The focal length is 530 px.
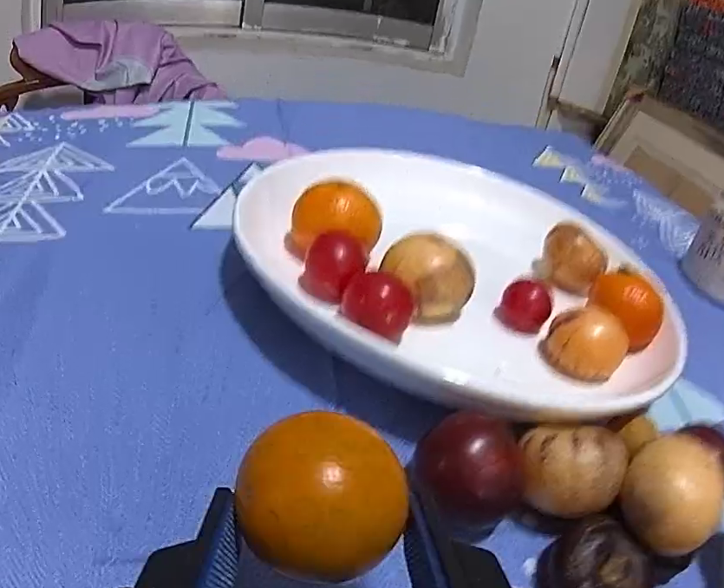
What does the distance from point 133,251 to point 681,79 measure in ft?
5.62

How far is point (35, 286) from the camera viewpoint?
236mm

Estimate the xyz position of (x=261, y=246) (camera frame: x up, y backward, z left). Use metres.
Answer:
(0.023, -0.255, 0.048)

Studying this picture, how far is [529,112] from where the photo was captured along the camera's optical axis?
1.52 m

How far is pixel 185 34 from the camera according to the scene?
1.18 meters

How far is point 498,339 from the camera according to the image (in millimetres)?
260

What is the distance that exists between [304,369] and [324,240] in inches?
2.43

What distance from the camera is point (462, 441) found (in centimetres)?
16.2

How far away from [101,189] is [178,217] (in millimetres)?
72

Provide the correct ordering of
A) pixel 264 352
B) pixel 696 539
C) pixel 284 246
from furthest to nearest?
pixel 284 246 > pixel 264 352 > pixel 696 539

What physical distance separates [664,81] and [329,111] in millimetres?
1449

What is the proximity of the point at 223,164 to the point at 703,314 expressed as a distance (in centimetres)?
40.0

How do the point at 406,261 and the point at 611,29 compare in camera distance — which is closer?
the point at 406,261

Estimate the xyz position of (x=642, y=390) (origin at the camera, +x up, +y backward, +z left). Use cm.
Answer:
(-3.9, -21.6, -12.8)

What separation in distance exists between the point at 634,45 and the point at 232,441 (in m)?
1.75

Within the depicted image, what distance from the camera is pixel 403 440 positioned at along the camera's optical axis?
0.663ft

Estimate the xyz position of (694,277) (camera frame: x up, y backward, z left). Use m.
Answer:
(0.025, -0.406, -0.294)

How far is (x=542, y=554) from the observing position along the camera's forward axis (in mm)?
169

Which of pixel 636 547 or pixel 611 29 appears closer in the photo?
pixel 636 547

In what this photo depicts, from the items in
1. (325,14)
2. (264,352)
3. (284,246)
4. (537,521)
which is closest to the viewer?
(537,521)

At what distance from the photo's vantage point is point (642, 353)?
26.4cm

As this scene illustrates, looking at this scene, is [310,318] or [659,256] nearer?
[310,318]

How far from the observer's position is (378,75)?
135.0 centimetres
